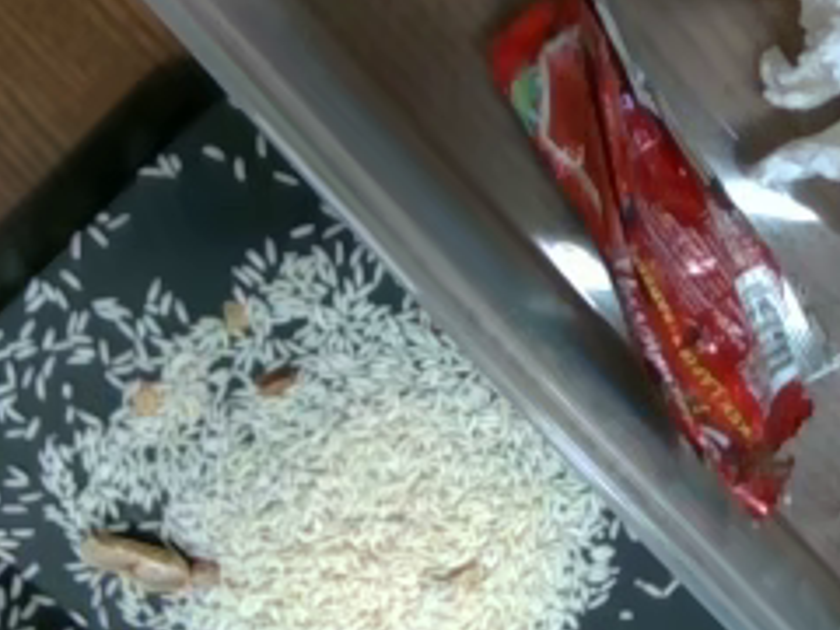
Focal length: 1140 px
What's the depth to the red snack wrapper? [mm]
283

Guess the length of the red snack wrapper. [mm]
127

